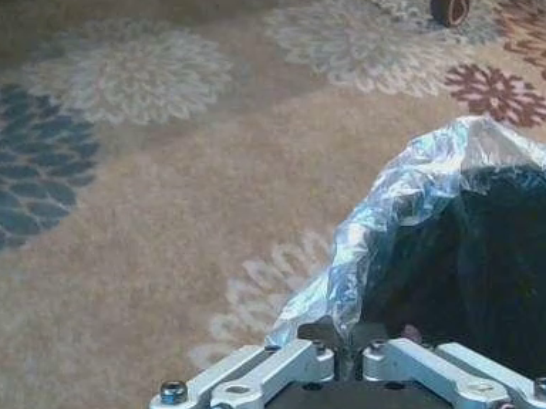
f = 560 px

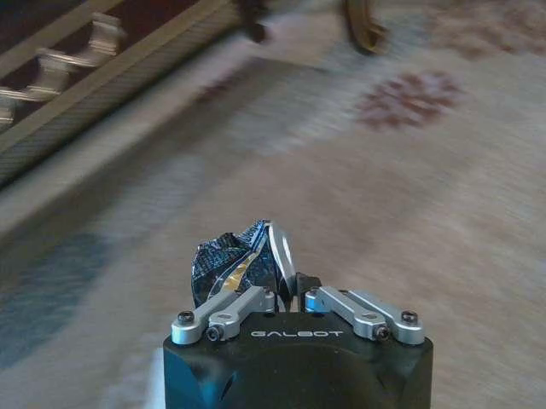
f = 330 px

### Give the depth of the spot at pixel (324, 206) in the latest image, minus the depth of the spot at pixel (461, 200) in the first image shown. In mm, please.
336 millimeters

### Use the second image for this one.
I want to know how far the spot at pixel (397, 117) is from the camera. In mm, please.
about 660 millimeters

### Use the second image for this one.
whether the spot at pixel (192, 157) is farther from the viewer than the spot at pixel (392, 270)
yes

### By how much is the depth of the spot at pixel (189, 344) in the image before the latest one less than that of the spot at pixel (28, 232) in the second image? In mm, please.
515 millimeters

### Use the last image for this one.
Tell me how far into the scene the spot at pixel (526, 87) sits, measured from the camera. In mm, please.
about 560 millimeters

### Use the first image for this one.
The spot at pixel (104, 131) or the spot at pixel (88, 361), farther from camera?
the spot at pixel (104, 131)

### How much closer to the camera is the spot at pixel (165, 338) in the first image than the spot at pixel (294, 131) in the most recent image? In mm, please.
185 millimeters

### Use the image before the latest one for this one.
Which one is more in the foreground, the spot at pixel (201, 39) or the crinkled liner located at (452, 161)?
the crinkled liner located at (452, 161)

